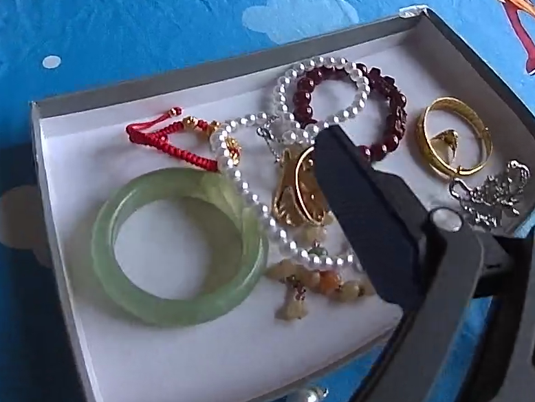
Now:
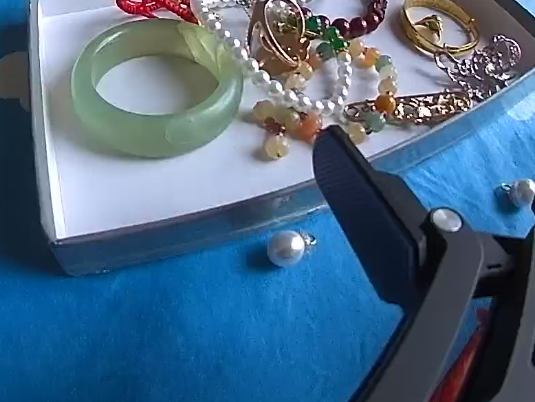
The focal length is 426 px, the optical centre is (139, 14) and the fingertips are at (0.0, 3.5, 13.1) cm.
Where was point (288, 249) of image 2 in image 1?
out of view
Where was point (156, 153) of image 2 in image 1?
[183, 323]
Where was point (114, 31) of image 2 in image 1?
[131, 187]
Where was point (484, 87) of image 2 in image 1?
[493, 214]
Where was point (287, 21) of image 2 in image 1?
[309, 156]
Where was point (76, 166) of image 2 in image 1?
[106, 341]
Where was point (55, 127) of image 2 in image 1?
[78, 295]
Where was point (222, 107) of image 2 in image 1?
[247, 281]
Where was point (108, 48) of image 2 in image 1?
[125, 207]
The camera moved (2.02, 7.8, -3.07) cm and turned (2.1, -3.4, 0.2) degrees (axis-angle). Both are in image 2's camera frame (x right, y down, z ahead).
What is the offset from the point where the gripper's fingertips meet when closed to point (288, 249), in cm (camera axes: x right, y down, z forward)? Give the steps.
Match in image 1: out of view, so can't triangulate
Depth ~ 12.4 cm
Right of the camera ~ 5.1 cm
Down from the camera ~ 8.1 cm
From the fingertips = (right, down, depth) - fingertips = (5.1, 8.1, 12.4) - (0.0, 3.5, 13.1) = (5.1, 4.6, -0.7) cm
Between the fingers? no
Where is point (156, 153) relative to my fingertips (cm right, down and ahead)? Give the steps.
Match in image 1: (183, 323)
Lens distortion: too large to triangulate
Depth ~ 16.6 cm
Right of the camera ~ 0.7 cm
Down from the camera ~ 5.7 cm
From the fingertips = (right, down, depth) - fingertips = (0.7, 5.7, 16.6) - (0.0, 3.5, 13.1) = (0.7, 2.2, 3.5) cm
Between the fingers? no
